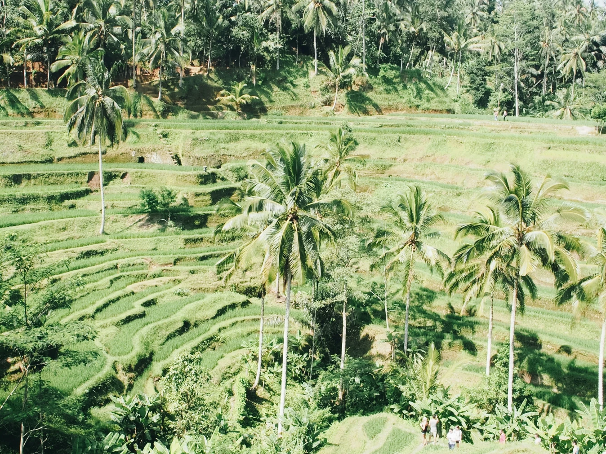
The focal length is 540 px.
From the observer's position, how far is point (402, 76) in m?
60.9

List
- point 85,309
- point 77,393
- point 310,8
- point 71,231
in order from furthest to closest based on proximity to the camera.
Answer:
point 310,8 > point 71,231 > point 85,309 > point 77,393

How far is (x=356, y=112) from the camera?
57170 millimetres

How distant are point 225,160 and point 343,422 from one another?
1011 inches

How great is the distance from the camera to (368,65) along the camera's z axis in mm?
61430

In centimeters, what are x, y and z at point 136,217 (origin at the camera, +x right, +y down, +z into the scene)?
(-1069, -65, 3548)

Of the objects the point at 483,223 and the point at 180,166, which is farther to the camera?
the point at 180,166

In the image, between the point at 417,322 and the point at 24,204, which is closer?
the point at 417,322

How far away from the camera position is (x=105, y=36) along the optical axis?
47103 mm

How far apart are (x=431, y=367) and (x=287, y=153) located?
40.0 ft

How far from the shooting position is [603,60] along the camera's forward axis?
6643 centimetres

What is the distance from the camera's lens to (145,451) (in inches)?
708

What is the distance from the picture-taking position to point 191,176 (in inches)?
1546

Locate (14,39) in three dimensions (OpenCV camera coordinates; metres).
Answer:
(-24.18, -15.81, 46.39)

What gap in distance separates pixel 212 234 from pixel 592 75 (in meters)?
45.5

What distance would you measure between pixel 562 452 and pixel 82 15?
48418 millimetres

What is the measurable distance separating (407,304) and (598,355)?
9.05 meters

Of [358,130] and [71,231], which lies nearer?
[71,231]

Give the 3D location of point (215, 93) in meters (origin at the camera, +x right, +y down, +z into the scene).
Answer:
(-8.79, -13.57, 55.19)

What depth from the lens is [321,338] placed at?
29.4 meters

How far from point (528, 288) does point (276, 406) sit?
494 inches

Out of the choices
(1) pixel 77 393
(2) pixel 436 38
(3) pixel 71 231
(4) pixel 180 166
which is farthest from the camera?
(2) pixel 436 38

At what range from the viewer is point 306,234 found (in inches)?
788
